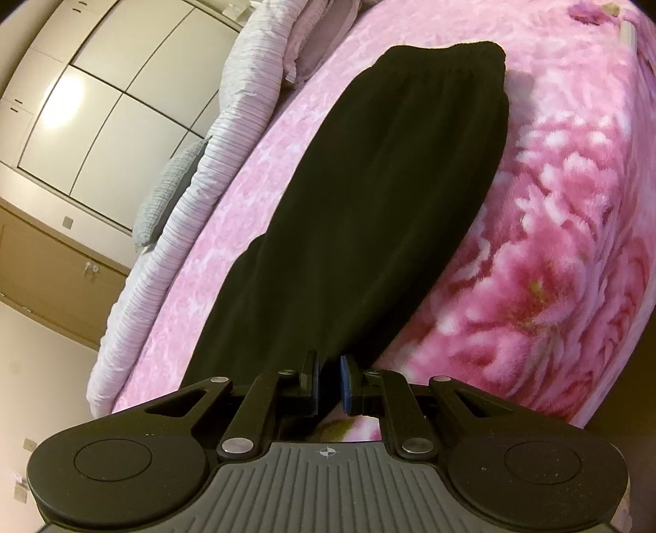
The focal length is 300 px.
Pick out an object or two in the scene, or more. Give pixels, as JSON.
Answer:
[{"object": "black trousers", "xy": [369, 213]}, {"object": "pink floral blanket", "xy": [554, 267]}]

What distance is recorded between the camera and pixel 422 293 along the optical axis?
162 mm

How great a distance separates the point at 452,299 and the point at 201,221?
767 mm

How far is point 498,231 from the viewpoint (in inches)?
5.84

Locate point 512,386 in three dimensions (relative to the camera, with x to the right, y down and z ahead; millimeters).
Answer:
(85, 46, 114)

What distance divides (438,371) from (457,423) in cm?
9.2

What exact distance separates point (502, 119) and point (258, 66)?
2.296 feet

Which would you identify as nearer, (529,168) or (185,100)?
(529,168)

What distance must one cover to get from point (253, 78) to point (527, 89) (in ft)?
2.257

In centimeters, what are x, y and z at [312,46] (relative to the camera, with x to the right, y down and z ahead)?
(-3.4, -63.8, 64.5)

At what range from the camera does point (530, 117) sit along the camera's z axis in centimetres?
15.1

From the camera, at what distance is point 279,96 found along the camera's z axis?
69.1 centimetres

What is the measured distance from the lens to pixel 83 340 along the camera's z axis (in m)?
1.651

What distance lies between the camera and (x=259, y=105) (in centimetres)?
66.1

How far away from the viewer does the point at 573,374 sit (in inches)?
3.88

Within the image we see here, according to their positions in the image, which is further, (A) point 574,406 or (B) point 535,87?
(B) point 535,87

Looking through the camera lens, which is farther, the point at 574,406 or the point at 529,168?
the point at 529,168

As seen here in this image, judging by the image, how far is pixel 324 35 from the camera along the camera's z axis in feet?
2.071
